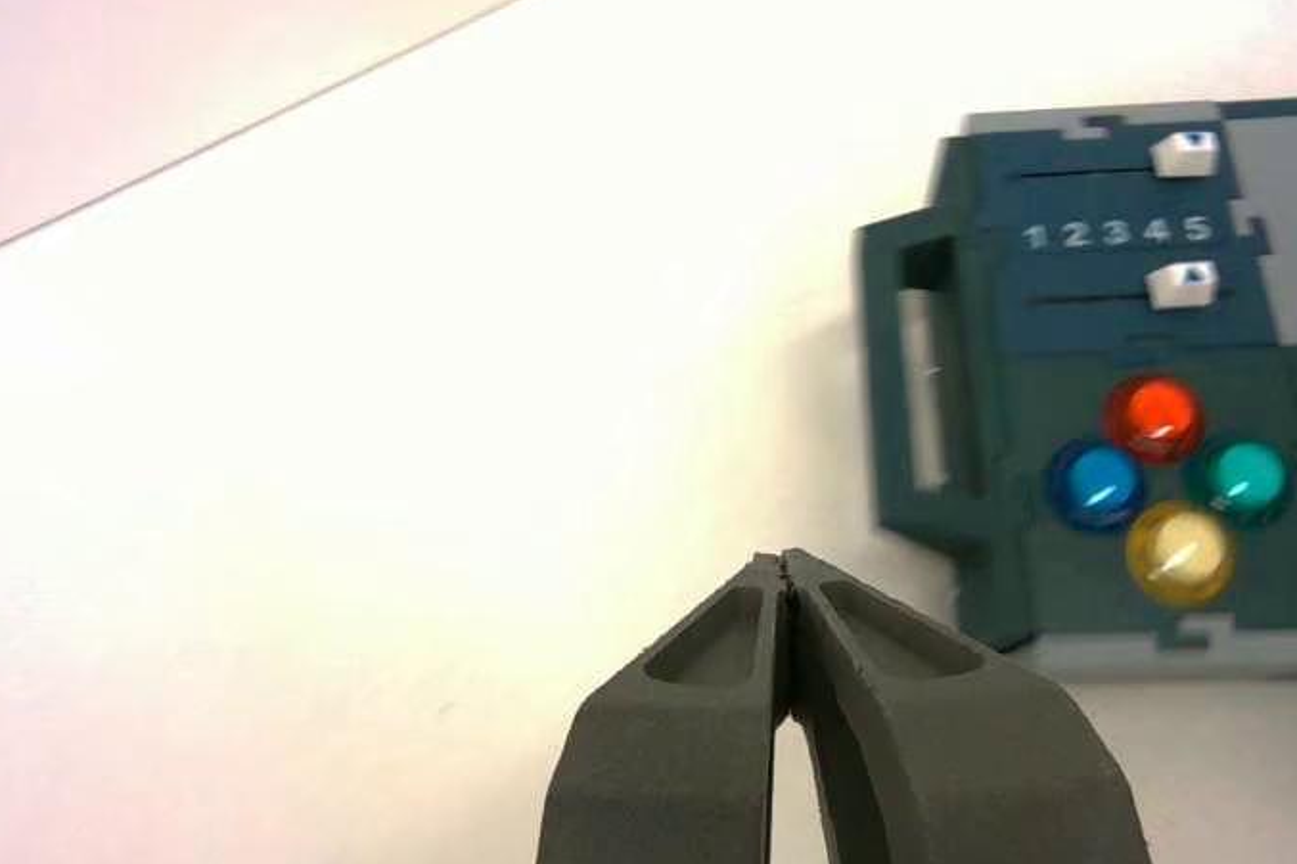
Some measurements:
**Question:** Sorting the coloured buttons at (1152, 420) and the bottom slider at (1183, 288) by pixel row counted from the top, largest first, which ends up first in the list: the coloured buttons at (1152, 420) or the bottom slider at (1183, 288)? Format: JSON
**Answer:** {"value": "the coloured buttons"}

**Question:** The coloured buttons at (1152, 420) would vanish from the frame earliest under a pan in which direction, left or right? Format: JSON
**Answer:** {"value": "left"}

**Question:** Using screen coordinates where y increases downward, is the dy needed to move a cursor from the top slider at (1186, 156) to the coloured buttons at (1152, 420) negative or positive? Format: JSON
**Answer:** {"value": "positive"}

